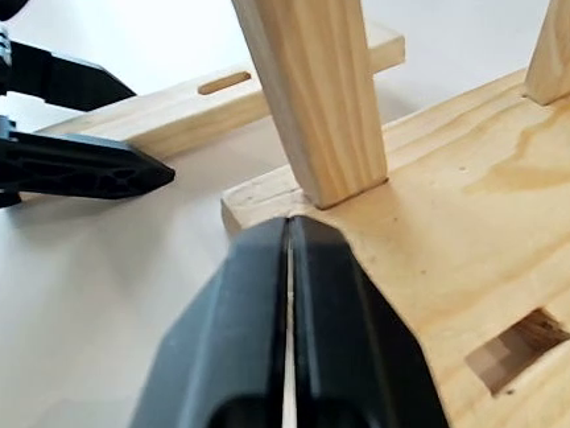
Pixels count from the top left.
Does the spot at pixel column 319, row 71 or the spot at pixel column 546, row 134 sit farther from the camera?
I'd go with the spot at pixel column 546, row 134.

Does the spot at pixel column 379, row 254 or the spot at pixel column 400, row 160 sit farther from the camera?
I'd go with the spot at pixel column 400, row 160.

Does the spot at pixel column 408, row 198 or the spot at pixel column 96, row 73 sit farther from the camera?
I'd go with the spot at pixel column 96, row 73.

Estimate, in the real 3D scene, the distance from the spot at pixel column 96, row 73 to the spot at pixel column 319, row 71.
Looks like 164 mm.

